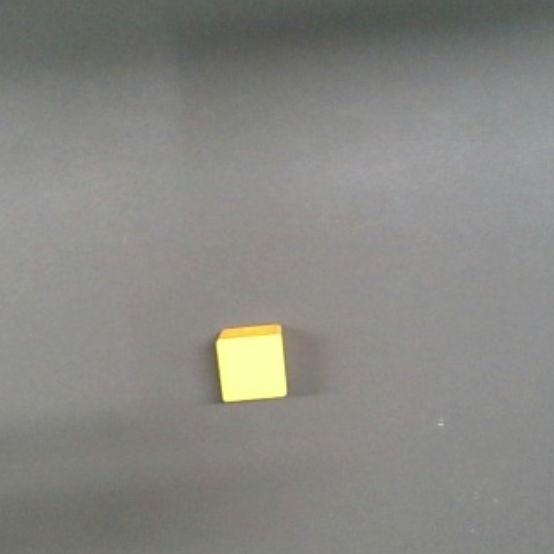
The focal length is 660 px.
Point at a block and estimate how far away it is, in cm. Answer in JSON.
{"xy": [251, 365], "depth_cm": 50.6}
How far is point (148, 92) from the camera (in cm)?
52.0
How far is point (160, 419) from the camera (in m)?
0.57
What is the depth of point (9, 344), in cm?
56.8
